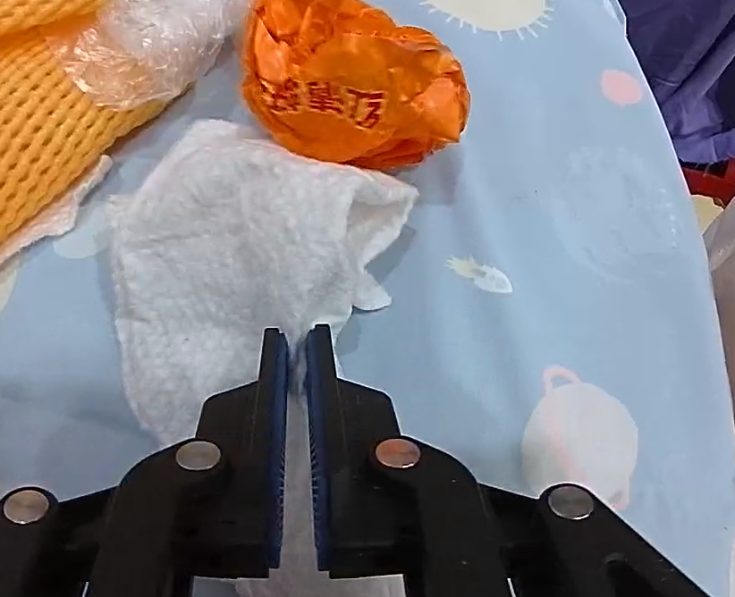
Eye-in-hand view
Q1. Judging from the image, how far is the white paper towel at (x=241, y=235) from the spot at pixel (x=538, y=367)?
A1. 87 mm

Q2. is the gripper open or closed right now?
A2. it's nearly closed, with just a narrow gap left.

Q3. Please report the distance between the lens and the white paper towel at (x=241, y=235).
A3. 134 mm

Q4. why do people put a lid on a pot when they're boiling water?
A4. it traps the heat so the water boils faster.

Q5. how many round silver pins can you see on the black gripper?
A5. four pins

Q6. How much distance lies between the spot at pixel (x=296, y=20) and the spot at pixel (x=573, y=329), point to point?
A6. 118 mm

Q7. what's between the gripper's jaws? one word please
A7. tissue

Q8. does the spot at pixel (x=298, y=338) sit closer to the lens than the spot at pixel (x=721, y=298) does
A8. yes

